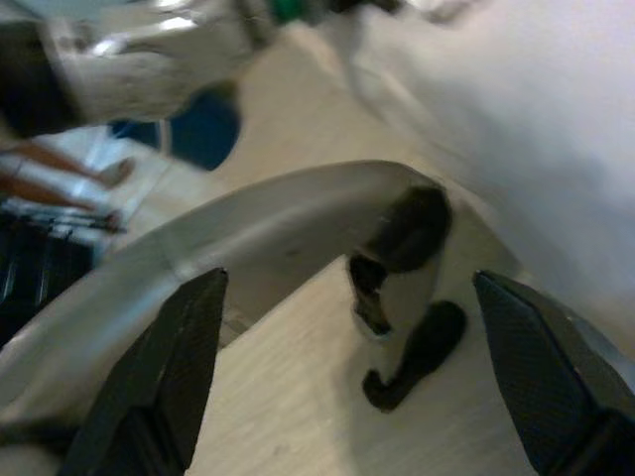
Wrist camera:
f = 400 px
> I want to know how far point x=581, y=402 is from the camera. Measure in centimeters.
6.8 cm
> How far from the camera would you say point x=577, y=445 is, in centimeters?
6.9 cm
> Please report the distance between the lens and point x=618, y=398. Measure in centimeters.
6.7 cm
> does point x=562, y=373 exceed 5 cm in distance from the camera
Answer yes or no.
yes
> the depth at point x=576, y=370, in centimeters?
7.1 cm
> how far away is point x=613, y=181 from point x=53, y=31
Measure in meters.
0.258 m
